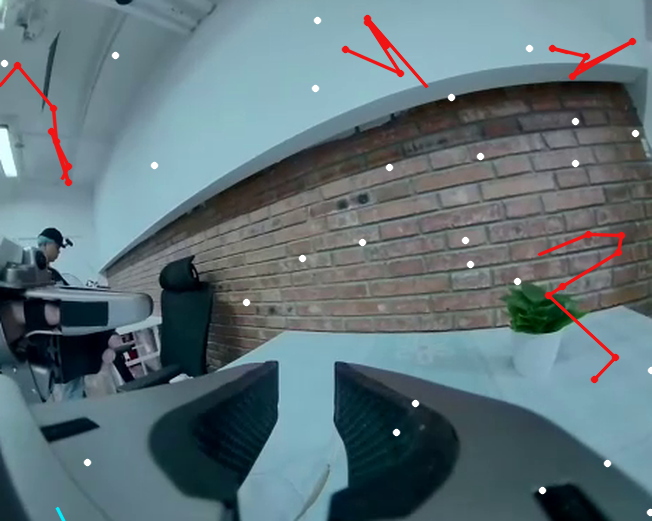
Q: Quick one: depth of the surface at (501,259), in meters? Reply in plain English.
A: The depth is 0.501 metres.
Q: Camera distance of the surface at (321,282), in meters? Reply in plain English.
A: 0.747 metres, roughly.
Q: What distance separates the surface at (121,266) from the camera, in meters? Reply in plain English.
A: 1.974 metres or so.
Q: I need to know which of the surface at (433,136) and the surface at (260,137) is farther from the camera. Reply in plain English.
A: It's the surface at (260,137).
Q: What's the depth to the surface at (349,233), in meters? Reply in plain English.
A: 0.689 metres from the camera.
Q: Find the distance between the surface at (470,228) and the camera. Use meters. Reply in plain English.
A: It's 0.533 metres away.
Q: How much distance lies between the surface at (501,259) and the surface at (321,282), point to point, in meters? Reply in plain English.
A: approx 0.562 metres
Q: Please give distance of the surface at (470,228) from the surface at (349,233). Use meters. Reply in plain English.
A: Around 0.360 metres.
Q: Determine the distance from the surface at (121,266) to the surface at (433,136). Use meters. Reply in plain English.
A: Looks like 3.273 metres.
